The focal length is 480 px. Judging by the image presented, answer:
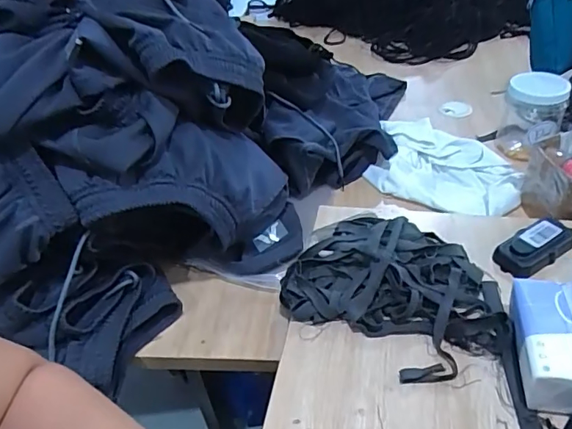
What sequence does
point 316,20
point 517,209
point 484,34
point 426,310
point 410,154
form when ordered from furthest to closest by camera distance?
point 316,20 → point 484,34 → point 410,154 → point 517,209 → point 426,310

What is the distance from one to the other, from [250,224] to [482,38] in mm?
903

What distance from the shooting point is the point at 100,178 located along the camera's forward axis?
54.7 cm

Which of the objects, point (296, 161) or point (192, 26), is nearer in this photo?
point (192, 26)

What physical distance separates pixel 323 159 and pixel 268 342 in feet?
1.029

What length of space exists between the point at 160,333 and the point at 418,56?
0.911m

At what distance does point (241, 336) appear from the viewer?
59.0 cm

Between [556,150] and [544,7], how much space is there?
0.275m

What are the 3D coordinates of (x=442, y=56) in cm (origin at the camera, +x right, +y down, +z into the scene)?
(38.8, -39.0, 118.8)

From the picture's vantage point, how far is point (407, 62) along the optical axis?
115.9 cm

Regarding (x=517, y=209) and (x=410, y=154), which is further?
(x=410, y=154)

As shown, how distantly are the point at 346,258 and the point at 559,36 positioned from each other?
611 mm

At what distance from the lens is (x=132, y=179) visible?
1.835ft

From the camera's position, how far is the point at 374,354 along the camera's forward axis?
0.510 meters

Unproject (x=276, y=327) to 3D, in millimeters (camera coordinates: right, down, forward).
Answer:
(-12, 138, 595)

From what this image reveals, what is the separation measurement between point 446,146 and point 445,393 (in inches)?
18.13

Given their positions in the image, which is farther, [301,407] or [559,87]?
[559,87]

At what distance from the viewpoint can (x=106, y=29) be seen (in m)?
0.552

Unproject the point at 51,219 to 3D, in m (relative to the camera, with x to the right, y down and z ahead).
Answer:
(-0.250, 0.005, 0.522)

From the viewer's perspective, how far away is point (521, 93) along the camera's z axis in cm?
76.4

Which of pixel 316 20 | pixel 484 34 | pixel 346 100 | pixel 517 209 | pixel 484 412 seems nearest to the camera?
pixel 484 412

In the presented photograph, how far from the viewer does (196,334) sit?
598 millimetres

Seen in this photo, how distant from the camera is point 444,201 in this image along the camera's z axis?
2.406ft
